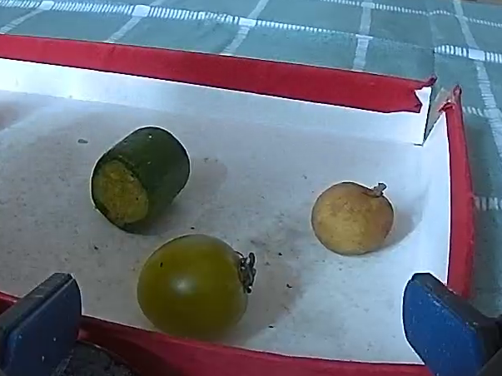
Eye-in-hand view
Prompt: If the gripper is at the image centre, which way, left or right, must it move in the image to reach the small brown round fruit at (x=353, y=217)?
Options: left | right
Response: right

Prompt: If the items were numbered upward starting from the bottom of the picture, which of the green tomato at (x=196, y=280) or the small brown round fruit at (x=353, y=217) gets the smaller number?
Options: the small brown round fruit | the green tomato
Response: the green tomato

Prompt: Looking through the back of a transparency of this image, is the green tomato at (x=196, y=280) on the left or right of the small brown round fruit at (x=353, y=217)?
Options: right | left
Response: right

